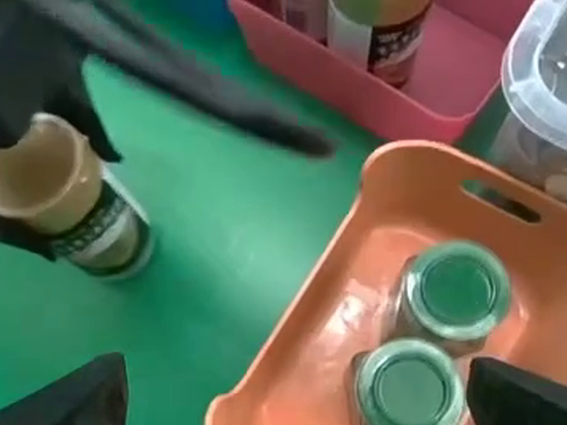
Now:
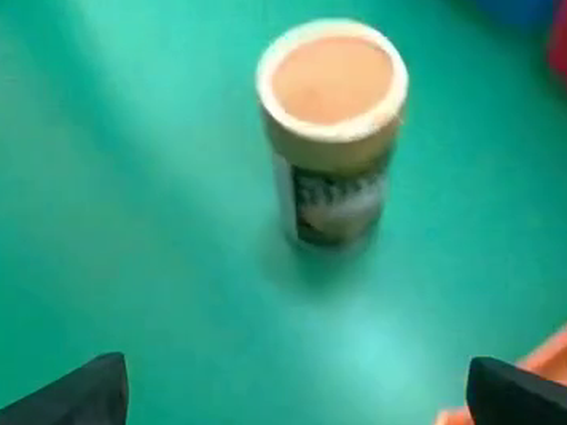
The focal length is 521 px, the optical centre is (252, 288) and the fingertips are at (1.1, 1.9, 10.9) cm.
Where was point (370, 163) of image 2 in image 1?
[93, 210]
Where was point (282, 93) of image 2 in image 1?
out of view
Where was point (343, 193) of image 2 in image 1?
[84, 241]
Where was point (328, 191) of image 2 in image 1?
[73, 244]
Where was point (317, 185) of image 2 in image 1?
[63, 242]
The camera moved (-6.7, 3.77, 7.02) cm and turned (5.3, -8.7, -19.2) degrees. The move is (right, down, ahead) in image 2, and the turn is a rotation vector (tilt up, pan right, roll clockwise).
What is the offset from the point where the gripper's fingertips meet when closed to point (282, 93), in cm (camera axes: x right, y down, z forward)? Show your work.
Match in image 1: out of view, so can't triangulate
Estimated depth ≈ 21.9 cm
Right of the camera = (x − centre x) × depth ÷ focal length = (282 − 252) × 21.9 ÷ 521 = 1.3 cm
Down from the camera = (y − centre y) × depth ÷ focal length = (93 − 288) × 21.9 ÷ 521 = -8.2 cm
From the fingertips = (right, down, depth) − fingertips = (1.3, -8.2, 21.9) − (1.1, 1.9, 10.9) = (0.2, -10.1, 11.0) cm
Between the fingers? no
